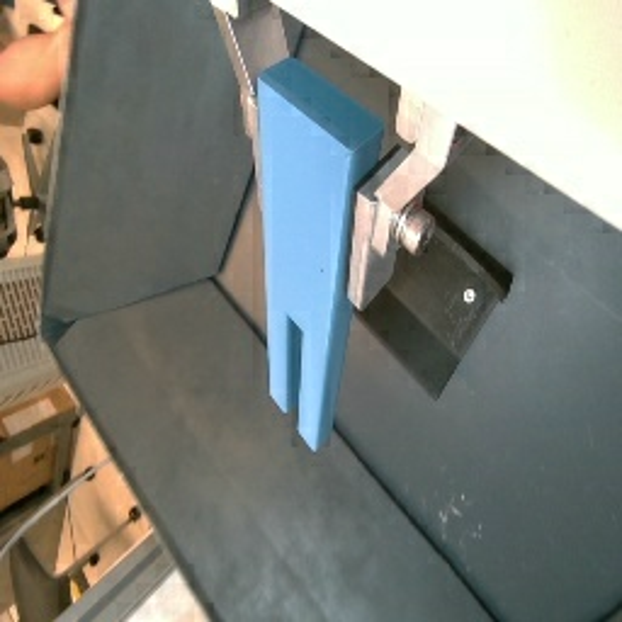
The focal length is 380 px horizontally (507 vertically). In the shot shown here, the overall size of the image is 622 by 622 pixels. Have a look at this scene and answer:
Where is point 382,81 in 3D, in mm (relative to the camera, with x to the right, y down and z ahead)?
(79, -172, 376)

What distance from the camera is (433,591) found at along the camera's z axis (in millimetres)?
402

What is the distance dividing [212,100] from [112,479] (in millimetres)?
2374

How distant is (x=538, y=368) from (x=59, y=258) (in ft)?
1.813

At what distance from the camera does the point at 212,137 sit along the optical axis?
44.2 cm

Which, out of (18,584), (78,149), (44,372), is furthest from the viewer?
(18,584)

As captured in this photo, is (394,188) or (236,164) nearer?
(394,188)

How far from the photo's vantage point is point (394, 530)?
422mm

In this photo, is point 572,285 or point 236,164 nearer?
point 572,285

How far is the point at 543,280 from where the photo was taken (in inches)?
13.07

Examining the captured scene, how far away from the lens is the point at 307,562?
0.418 meters

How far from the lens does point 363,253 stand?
11.7cm

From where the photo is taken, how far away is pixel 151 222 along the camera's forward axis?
0.479 meters

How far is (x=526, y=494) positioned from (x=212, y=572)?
334mm

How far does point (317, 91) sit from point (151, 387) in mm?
445

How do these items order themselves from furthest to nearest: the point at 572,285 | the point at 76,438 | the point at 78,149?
1. the point at 76,438
2. the point at 78,149
3. the point at 572,285

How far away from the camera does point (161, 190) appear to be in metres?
0.463

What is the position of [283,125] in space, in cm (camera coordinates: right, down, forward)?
(-0.6, -4.3, 11.7)

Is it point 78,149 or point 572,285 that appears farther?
point 78,149

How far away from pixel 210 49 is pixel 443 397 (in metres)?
0.370

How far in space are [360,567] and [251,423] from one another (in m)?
0.175

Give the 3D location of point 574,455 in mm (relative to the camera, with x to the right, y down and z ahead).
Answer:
(245, 98, 340)

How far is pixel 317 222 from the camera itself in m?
0.125
